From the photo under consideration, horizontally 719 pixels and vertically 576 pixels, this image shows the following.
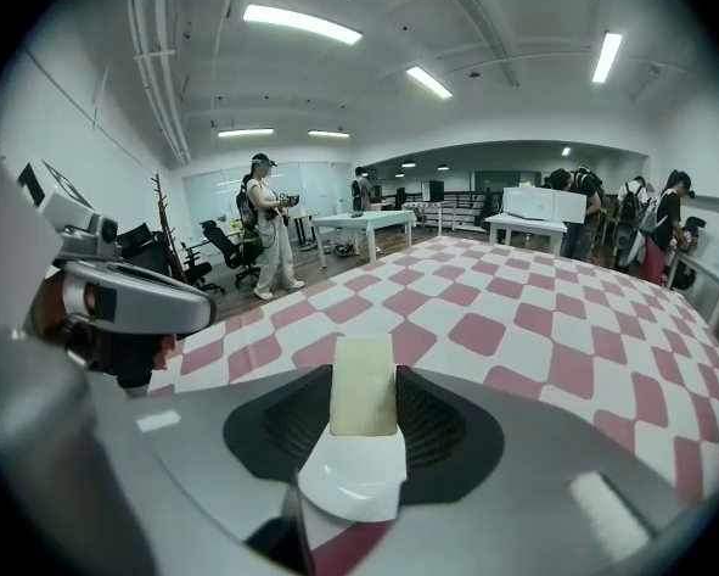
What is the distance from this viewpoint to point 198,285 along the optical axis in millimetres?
2330

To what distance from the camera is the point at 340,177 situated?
5335 millimetres

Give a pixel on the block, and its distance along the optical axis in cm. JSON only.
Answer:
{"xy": [365, 386], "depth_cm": 10.2}

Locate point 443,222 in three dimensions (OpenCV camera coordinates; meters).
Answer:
(2.205, -1.720, 4.400)

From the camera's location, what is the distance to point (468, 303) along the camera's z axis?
30.2cm

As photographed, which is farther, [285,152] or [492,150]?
[285,152]

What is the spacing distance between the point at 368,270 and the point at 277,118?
19.449 ft

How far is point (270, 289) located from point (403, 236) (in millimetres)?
3074

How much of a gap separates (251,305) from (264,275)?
394mm

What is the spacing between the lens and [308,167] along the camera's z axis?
15.752 feet

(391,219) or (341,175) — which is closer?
(391,219)

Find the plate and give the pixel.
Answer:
(353, 481)

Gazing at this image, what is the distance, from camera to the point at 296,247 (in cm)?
451.8

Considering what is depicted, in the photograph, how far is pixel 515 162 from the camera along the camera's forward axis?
9.676 ft

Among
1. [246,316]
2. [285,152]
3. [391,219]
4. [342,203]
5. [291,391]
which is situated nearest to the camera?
[291,391]

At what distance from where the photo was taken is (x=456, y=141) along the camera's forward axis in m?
3.11

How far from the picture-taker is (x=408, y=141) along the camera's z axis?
3857 millimetres

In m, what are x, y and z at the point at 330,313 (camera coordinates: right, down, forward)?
(-0.054, 0.047, 0.337)
